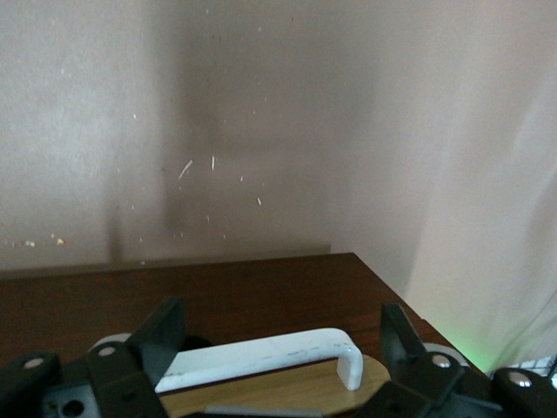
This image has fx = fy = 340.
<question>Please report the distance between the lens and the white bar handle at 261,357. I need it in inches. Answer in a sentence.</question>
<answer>From where the picture was taken, the white bar handle at 261,357 is about 5.9 inches away.</answer>
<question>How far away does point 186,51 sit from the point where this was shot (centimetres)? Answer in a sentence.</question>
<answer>Relative to the camera, point 186,51 sits at a depth of 22.7 centimetres.</answer>
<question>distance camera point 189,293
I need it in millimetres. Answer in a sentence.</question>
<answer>From the viewpoint of this photo, point 189,293 is 238 millimetres away.</answer>
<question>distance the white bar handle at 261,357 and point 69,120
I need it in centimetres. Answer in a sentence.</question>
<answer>The 3D distance between the white bar handle at 261,357 and point 69,120 comes to 19.5 centimetres.</answer>
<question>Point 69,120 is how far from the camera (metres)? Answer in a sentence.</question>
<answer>The depth of point 69,120 is 0.221 metres.</answer>
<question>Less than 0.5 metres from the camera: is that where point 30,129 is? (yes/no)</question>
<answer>yes</answer>
